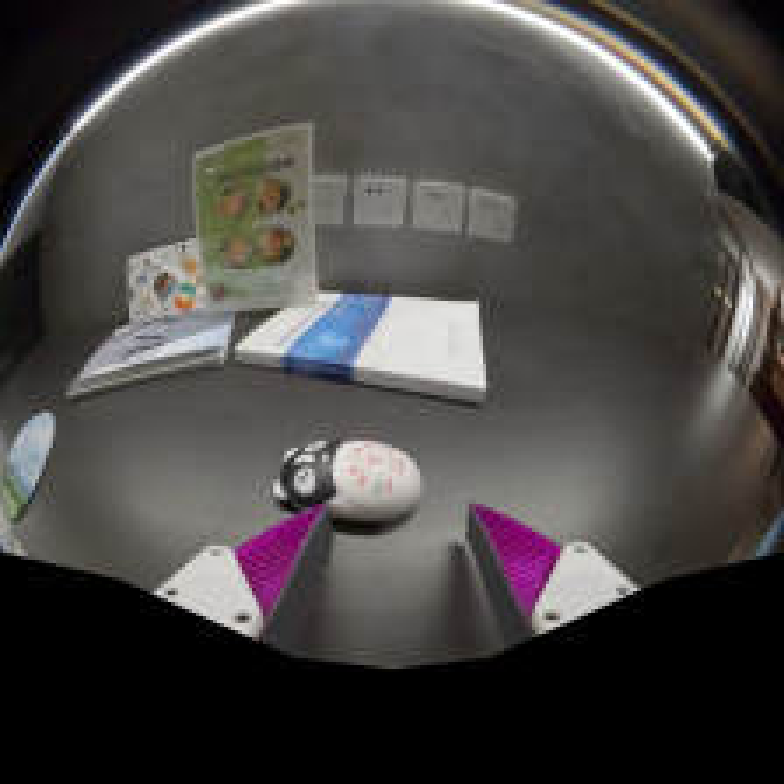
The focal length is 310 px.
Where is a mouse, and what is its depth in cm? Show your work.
Position in the image: (358, 481)
Edges: (346, 442), (346, 516)
Size in the image = 516 − 442 = 74 px
Real size ≈ 4.5 cm
Depth = focal length × real size / size in the image = 310 × 4.5 / 74 = 18.9 cm
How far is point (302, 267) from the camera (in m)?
0.440
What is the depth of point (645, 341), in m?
0.595
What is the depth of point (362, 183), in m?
0.429
